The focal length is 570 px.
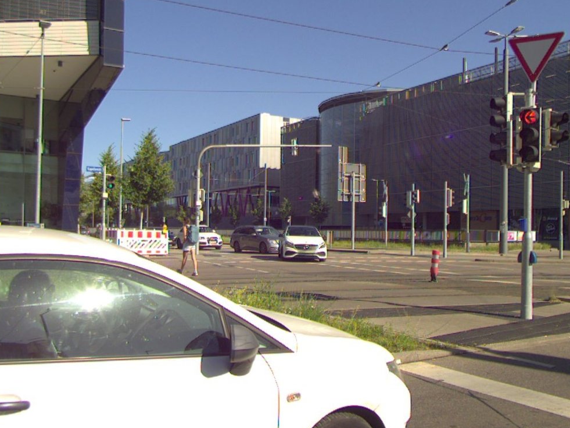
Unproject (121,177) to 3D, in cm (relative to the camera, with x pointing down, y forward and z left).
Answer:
(-219, 3499, 1020)

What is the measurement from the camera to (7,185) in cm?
3580

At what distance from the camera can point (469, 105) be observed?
81.2m

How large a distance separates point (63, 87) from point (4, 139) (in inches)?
289

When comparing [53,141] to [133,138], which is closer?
[53,141]

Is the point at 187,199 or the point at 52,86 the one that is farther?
the point at 52,86

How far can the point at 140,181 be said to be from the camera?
3535cm

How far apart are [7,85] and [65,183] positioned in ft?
19.4

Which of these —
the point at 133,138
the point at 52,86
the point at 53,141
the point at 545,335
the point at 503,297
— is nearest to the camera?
the point at 545,335

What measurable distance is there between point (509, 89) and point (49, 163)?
29.8 m

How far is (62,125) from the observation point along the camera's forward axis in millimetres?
30718

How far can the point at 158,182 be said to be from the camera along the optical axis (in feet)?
115

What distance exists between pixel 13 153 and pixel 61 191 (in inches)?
155

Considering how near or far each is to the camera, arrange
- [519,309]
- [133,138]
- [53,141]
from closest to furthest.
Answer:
1. [519,309]
2. [53,141]
3. [133,138]

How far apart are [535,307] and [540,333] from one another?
2303mm

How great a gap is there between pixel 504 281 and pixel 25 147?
27265 millimetres

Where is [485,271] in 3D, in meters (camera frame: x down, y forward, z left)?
(1.71, 17.95, -6.11)

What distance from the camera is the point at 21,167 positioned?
3197 centimetres

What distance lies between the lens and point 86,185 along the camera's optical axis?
43.4 m

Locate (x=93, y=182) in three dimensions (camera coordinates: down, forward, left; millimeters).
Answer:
(-2355, 43685, 14932)

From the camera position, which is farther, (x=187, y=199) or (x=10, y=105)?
(x=10, y=105)

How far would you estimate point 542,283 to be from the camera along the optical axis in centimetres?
1406

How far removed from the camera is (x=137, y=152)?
35282 mm
